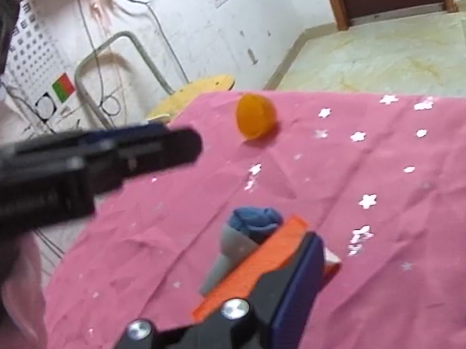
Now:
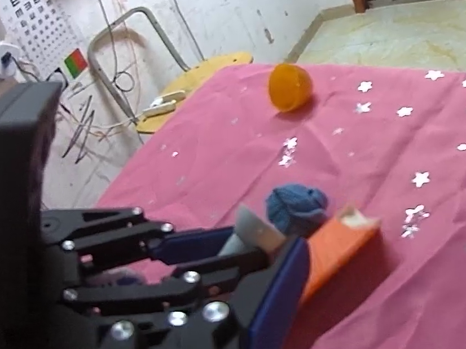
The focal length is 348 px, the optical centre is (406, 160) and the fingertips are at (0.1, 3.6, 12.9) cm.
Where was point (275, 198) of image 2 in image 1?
[235, 217]
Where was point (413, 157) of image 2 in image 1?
[362, 180]
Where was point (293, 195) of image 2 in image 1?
[250, 212]
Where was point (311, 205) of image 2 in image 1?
[266, 221]
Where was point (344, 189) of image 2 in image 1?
[299, 211]
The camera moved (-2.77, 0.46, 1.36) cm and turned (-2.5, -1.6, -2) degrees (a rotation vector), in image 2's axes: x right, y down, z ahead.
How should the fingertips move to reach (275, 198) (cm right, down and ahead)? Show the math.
Match in image 1: (235, 217)
Lens distortion: too large to triangulate
Depth ≈ 18.3 cm
Right of the camera ≈ -7.3 cm
Down from the camera ≈ 2.1 cm
Offset = (right, down, depth) - fingertips = (-7.3, 2.1, 18.3) - (0.1, 3.6, 12.9) = (-7.4, -1.5, 5.4) cm
Between the fingers? no
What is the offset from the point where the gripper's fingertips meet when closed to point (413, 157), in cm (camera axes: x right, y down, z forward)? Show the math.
Match in image 1: (362, 180)
Lens distortion: small
Corrected for the turn = (362, 180) rotated by (2.5, 1.6, 2) degrees = (371, 163)
Disparity in x = 371 - 413 = -42 px
Pixels from centre = 371 - 406 = -35 px
Depth = (focal length * move right - pixels from centre * move ahead) / disparity = (348 * (-2.77) - (-35) * 1.36) / (-42) = (-963.96 - (-47.6)) / (-42) = -916.36 / (-42) = 21.8 cm
Right of the camera = (x - centre x) * depth / focal length = (413 - 406) * 21.8 / 348 = 0.4 cm
Down from the camera = (y - centre y) * depth / focal length = (157 - 160) * 21.8 / 348 = -0.2 cm
Offset = (right, down, depth) - fingertips = (0.4, -0.2, 21.8) - (0.1, 3.6, 12.9) = (0.3, -3.8, 8.9) cm
Between the fingers? no
